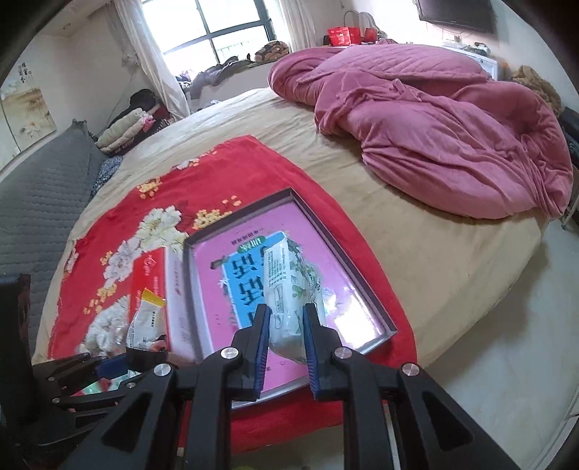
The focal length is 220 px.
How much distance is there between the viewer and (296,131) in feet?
2.156

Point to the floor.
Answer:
[507, 362]

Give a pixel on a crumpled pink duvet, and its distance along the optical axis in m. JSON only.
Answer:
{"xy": [434, 126], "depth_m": 0.287}

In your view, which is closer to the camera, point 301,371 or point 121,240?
point 301,371

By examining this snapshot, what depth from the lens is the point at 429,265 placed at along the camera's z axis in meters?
0.273

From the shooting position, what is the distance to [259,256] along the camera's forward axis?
349 millimetres

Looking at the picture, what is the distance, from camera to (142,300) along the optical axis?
14.2cm

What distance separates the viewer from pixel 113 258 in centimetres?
47.5

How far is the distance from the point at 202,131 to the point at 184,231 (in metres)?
0.796

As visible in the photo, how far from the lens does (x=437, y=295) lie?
247 mm

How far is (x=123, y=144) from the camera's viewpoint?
1366 millimetres

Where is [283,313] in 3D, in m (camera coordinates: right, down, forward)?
(-0.002, 0.031, 0.111)

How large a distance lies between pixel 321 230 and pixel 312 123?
545mm

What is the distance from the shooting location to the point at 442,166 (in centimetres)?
29.0

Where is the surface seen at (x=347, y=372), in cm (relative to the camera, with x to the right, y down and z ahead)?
(2.2, 4.4, 7.0)

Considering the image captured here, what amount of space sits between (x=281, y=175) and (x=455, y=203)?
14.29 inches

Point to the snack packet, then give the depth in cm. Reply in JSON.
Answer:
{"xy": [147, 322], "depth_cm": 14.1}

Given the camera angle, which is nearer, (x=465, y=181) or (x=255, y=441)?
(x=255, y=441)

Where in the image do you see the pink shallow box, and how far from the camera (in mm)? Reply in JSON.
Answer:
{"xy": [253, 260], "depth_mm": 347}

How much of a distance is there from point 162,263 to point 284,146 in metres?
0.490

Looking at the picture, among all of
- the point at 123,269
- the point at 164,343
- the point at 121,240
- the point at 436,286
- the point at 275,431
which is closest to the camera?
the point at 164,343
